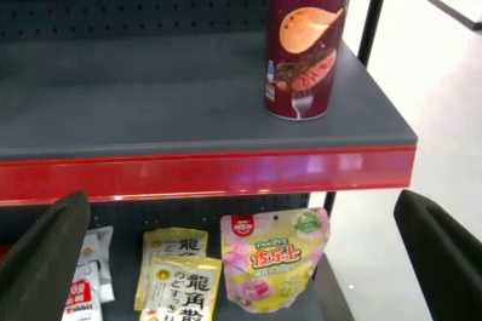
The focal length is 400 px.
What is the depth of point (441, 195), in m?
1.793
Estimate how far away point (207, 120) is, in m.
0.391
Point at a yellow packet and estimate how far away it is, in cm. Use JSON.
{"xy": [177, 302], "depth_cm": 73.1}
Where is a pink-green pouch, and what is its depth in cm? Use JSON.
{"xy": [277, 257], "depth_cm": 67.6}
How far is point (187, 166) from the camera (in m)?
0.355
